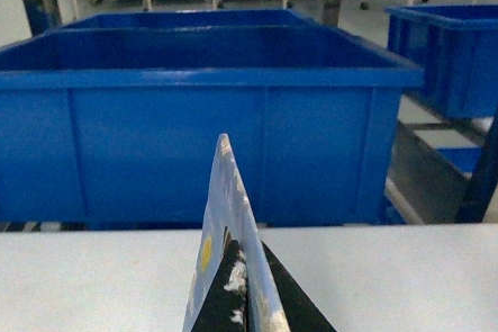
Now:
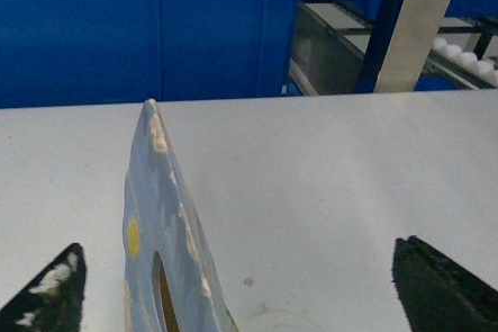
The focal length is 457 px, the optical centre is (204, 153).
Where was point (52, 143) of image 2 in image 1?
[173, 270]
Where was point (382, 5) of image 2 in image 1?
[490, 138]
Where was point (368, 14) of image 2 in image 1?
[447, 111]
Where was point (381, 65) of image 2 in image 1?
[492, 195]
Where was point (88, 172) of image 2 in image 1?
hidden
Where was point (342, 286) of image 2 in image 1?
out of view
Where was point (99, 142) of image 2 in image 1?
hidden
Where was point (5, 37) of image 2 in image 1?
[122, 158]
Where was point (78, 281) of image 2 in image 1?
on the gripper
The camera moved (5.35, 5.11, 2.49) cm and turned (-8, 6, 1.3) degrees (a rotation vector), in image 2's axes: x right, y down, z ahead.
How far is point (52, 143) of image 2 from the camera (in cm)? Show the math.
Same point in image 1: (173, 270)
Lens distortion: small
Without the rotation = (173, 270) rotated by (8, -6, -1.3) degrees = (128, 206)
Disparity in x = 128 − 52 = 76 px
Pixels from centre = 128 − 204 = -76 px
Depth = (focal length × move right − pixels from centre × move ahead) ÷ disparity = (457 × 5.35 − (-76) × 2.49) ÷ 76 = (2444.95 − (-189.24)) ÷ 76 = 2634.19 ÷ 76 = 34.7 cm
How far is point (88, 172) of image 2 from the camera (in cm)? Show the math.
Same point in image 1: hidden, so can't triangulate
Depth ≈ 32.5 cm
